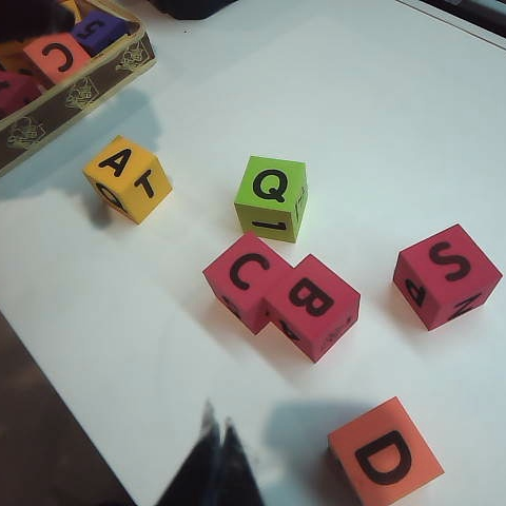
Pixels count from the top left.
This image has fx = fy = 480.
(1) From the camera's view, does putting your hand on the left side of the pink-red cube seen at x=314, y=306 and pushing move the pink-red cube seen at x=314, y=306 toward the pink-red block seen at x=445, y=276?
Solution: Yes
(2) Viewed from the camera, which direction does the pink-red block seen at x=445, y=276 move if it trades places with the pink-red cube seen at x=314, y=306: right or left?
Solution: Left
